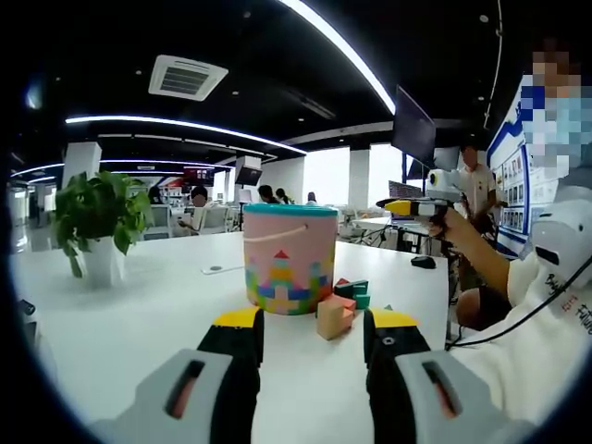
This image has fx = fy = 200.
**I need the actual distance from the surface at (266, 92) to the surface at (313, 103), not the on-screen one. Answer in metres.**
about 0.94 m

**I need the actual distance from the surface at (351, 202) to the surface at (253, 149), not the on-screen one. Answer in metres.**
about 3.47 m

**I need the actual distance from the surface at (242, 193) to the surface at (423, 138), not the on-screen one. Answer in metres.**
about 3.24 m

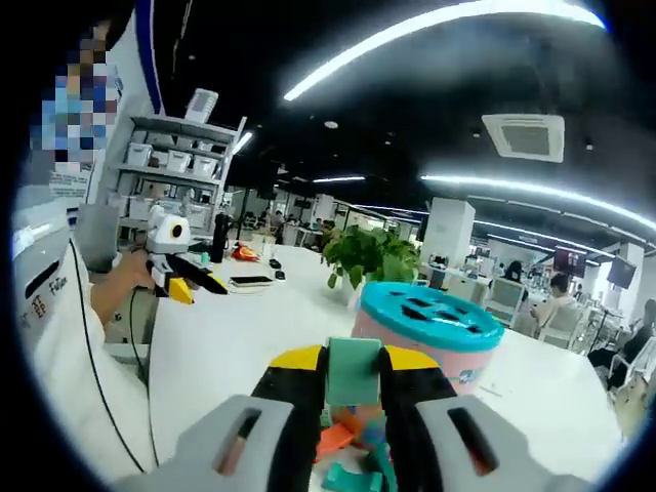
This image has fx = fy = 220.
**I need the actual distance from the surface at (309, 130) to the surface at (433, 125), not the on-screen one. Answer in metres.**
about 2.28 m

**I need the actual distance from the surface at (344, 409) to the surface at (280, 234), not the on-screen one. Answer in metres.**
about 6.79 m

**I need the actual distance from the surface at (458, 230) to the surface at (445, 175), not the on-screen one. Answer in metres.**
about 1.81 m

